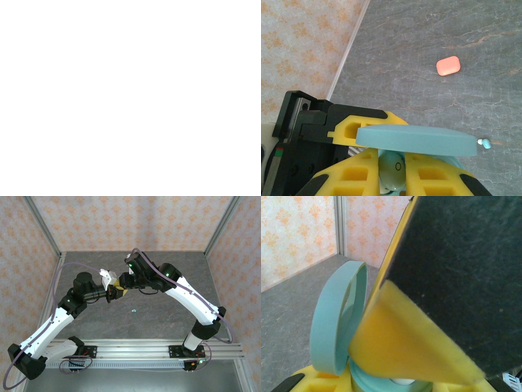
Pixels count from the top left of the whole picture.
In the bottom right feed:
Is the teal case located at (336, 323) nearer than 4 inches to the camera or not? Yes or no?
yes

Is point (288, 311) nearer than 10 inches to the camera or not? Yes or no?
no

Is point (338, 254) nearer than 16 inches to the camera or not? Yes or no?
no

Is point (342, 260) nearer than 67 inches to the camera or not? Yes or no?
yes

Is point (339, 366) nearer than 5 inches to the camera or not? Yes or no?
yes

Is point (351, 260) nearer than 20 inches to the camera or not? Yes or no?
no

